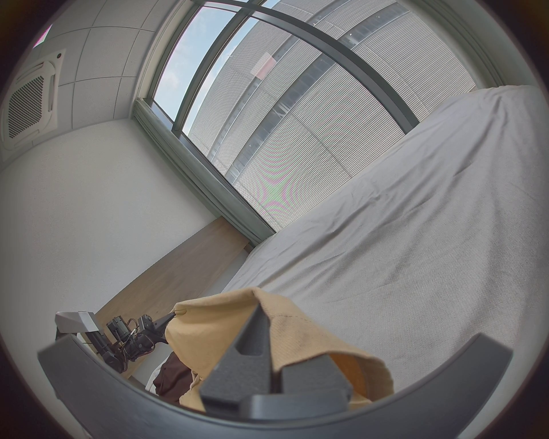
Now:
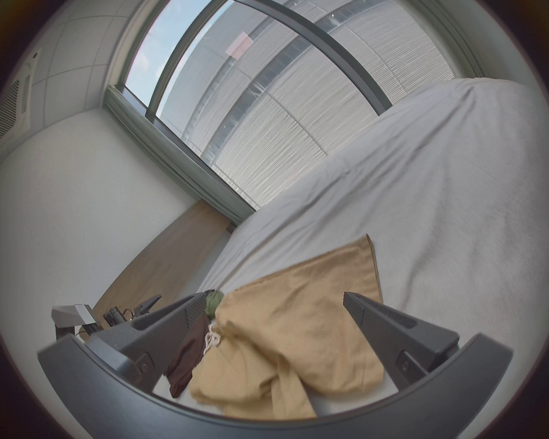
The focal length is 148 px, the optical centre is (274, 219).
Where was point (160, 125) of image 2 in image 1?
[186, 140]
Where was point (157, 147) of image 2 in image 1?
[182, 163]
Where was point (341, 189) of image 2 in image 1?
[371, 218]
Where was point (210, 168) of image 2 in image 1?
[232, 186]
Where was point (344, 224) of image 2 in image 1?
[375, 265]
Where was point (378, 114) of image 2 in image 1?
[405, 132]
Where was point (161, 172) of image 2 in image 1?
[184, 187]
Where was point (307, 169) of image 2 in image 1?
[331, 191]
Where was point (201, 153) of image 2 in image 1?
[226, 171]
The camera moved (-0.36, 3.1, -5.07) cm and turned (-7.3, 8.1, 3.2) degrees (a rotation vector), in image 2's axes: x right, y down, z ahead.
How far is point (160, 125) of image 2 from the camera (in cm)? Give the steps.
Same point in image 1: (186, 140)
Lens distortion: too large to triangulate
Depth by eye ≈ 117.5 cm
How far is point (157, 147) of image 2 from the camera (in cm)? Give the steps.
Same point in image 1: (182, 163)
Lens distortion: too large to triangulate
Depth by eye ≈ 112.7 cm
